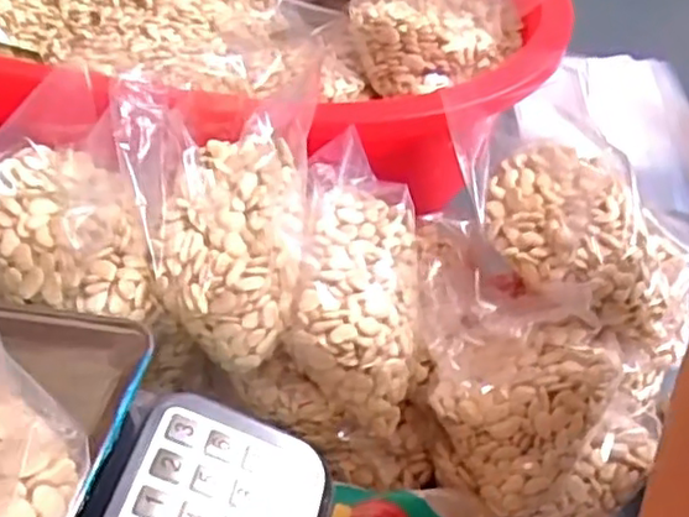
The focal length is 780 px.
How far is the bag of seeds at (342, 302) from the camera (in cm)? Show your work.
Edges: (354, 131), (317, 386)
Physical span: about 21.3 cm
Apparent span = sqrt((354 - 317)^2 + (386 - 131)^2) = 258 px
Depth = focal length * physical span / apparent span = 780 * 21.3 / 258 = 64.4 cm
